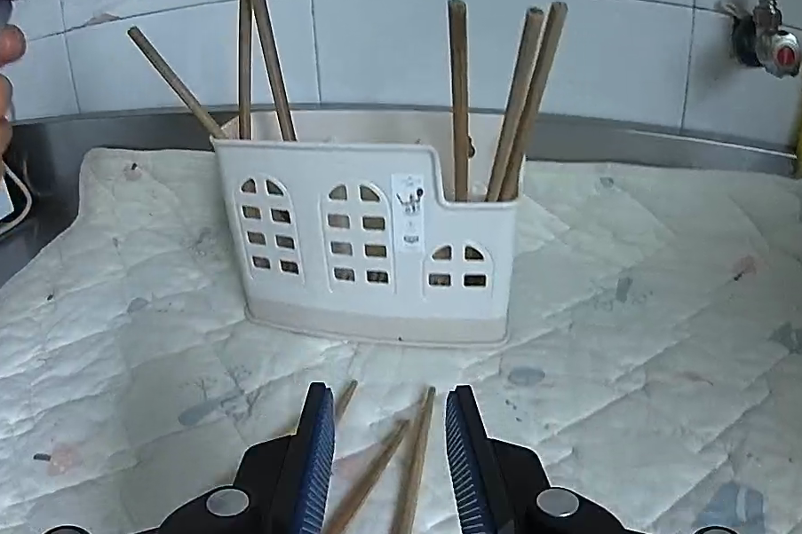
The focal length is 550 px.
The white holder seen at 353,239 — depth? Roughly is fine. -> 34 cm
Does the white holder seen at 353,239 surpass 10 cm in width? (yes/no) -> yes
